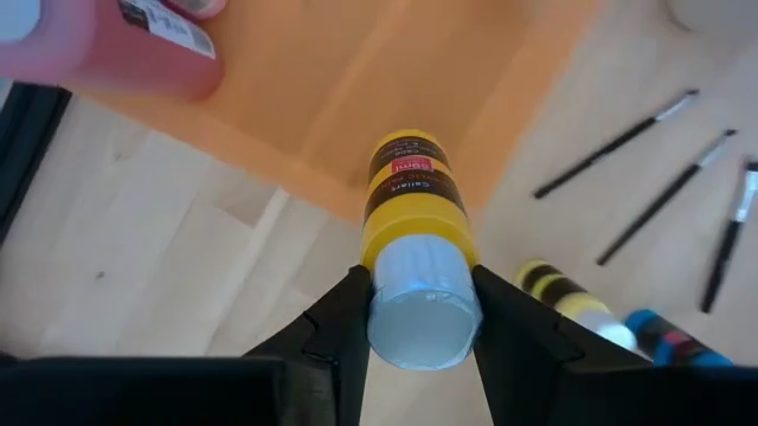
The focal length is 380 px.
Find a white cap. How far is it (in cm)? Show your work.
Location: (424, 320)
Endpoints: (419, 370), (434, 236)
Size in pixels = sqrt((434 - 419)^2 + (370 - 236)^2) = 135 px
Real size: about 3.4 cm
Distance = focal length * real size / size in pixels = 380 * 3.4 / 135 = 9.6 cm
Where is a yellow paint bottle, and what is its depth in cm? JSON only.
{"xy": [419, 258], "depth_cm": 9.4}
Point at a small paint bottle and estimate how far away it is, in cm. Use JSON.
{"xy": [543, 282], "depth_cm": 27.7}
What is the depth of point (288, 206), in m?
0.28
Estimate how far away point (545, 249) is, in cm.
30.7
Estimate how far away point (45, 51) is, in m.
0.12
